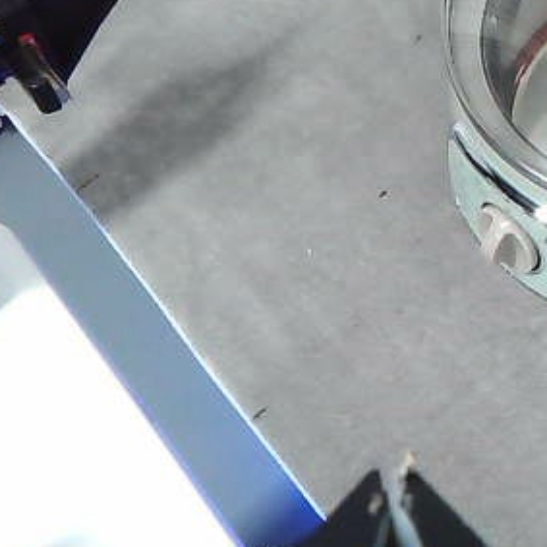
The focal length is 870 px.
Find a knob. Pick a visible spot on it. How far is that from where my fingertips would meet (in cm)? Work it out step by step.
Where the fingertips would meet: pixel (391, 491), depth ≈ 13.4 cm
Knob: pixel (507, 248), depth ≈ 42.0 cm
Ahead = object depth − fingertip depth = 42.0 − 13.4 = 28.6 cm
Right of the fingertips ≈ 5.6 cm
Down from the fingertips ≈ -6.2 cm
Total distance = √(ahead² + right² + down²) = √(28.6² + 5.6² + (-6.2)²) = 29.8 cm
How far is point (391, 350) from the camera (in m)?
0.507
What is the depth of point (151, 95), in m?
0.625
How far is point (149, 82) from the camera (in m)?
0.630
